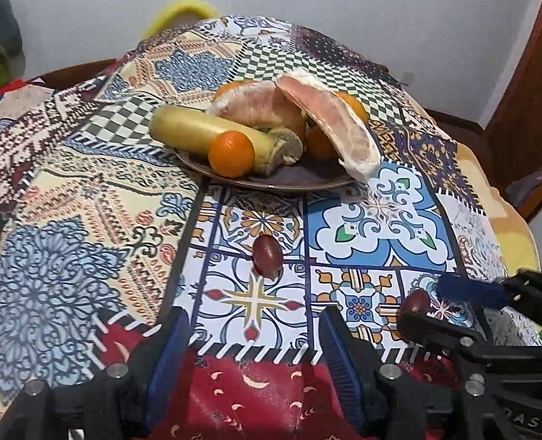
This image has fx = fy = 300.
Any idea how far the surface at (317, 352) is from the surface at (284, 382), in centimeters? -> ~2.6 centimeters
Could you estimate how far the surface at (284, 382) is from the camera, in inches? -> Looks like 5.4 inches.
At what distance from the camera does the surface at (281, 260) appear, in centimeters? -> Estimated at 19.2 centimeters.
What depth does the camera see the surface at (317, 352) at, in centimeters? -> Close to 15.3 centimeters.
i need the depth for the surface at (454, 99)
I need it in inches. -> 67.0 inches, roughly.
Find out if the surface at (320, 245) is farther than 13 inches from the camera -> No.
